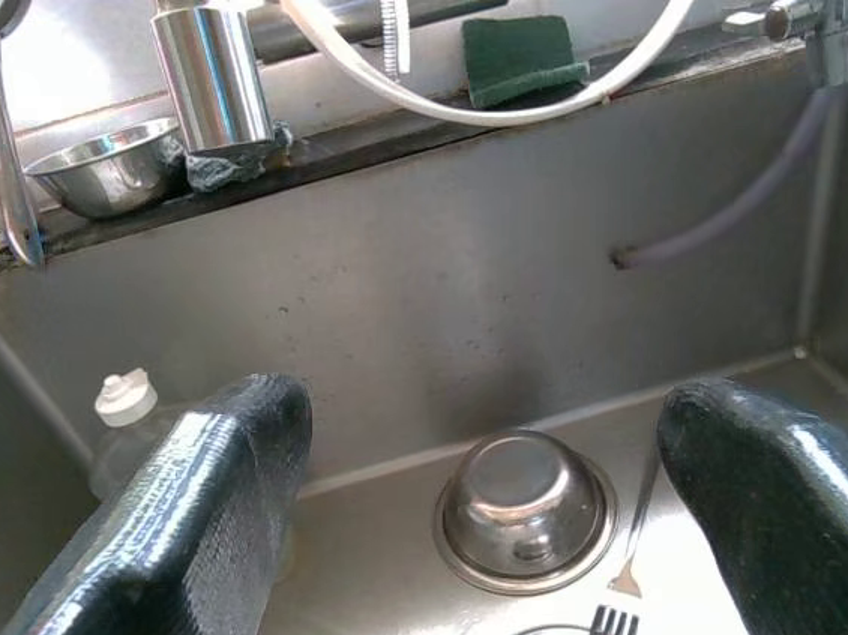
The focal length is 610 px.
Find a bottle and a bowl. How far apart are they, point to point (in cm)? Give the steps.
Bottle: pixel (126, 401), depth ≈ 31.2 cm
Bowl: pixel (107, 176), depth ≈ 31.6 cm
Difference across the image ≈ 11.8 cm
Depth difference = 31.6 - 31.2 = 0.4 cm
Straight-line distance = √(difference across the image² + depth difference²) = √(11.8² + 0.4²) = 11.8 cm
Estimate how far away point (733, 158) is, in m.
0.36
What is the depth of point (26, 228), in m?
0.33
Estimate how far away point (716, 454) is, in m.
0.09
